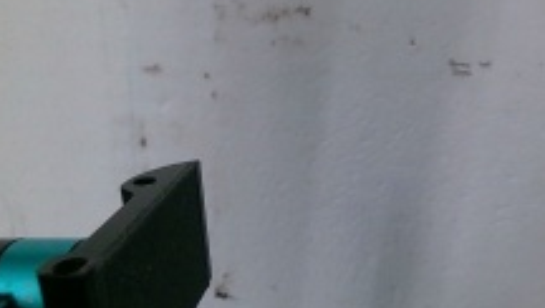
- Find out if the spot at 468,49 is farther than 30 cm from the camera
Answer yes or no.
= no
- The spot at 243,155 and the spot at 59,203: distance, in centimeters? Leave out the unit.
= 9.0
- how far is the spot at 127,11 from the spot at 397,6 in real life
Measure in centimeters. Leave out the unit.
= 10.9
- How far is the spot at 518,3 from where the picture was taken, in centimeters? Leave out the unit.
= 19.3
